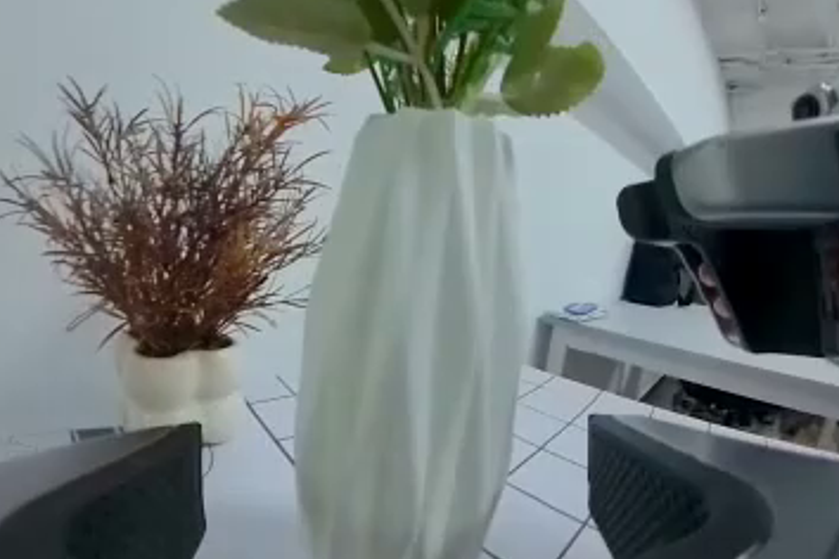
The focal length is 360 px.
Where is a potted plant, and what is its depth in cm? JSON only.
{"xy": [171, 223], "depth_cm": 20.4}
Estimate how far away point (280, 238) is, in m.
0.239
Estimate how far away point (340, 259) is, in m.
0.095
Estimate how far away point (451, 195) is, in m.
0.083
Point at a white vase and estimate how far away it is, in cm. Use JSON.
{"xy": [413, 316], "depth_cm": 8.1}
